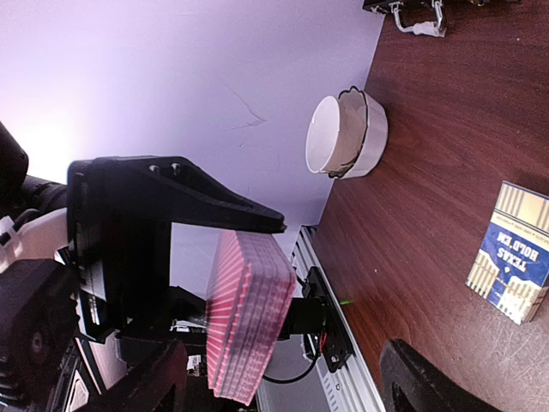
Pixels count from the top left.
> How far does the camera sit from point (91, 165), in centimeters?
11.1 cm
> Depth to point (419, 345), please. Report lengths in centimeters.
26.0 cm
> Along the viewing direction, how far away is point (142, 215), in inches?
4.5 in
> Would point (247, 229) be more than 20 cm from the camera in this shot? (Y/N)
N
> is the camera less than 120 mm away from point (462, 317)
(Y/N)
N
